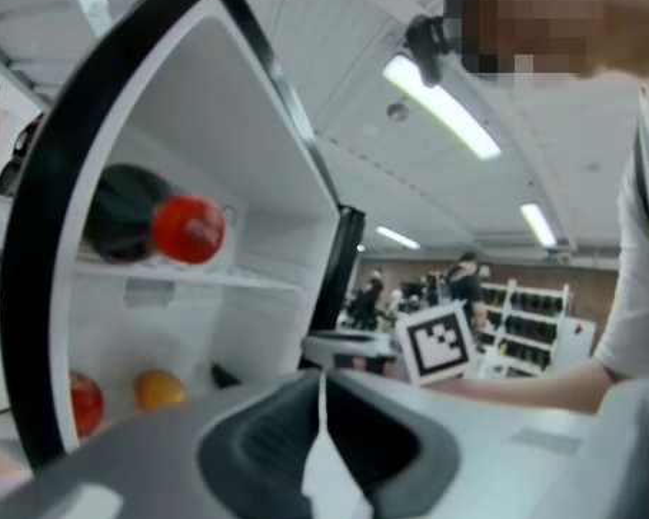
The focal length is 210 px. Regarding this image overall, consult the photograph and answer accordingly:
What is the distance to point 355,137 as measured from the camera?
2.510 meters

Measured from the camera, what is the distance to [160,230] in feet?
0.237

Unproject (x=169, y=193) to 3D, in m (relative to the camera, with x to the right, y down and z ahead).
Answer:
(-0.087, -0.038, 0.103)

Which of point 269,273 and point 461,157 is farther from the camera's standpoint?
point 461,157

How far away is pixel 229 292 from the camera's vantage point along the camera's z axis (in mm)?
441

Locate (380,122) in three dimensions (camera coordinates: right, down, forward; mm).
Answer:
(625, -1513, 2109)

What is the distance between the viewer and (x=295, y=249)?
0.422 metres

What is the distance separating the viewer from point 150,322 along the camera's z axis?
11.28 inches

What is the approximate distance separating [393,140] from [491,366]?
273.5 cm

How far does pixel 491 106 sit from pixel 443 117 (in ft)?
1.347

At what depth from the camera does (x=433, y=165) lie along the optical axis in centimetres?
251.8

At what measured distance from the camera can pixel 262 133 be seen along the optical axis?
19.2 cm

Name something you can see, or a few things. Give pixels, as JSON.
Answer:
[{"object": "red fruit", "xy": [80, 403]}]

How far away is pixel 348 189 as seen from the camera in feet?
12.672

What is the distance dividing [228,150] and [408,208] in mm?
4064

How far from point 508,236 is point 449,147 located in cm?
242.1

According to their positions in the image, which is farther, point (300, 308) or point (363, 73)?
point (363, 73)

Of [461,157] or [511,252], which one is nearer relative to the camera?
[461,157]
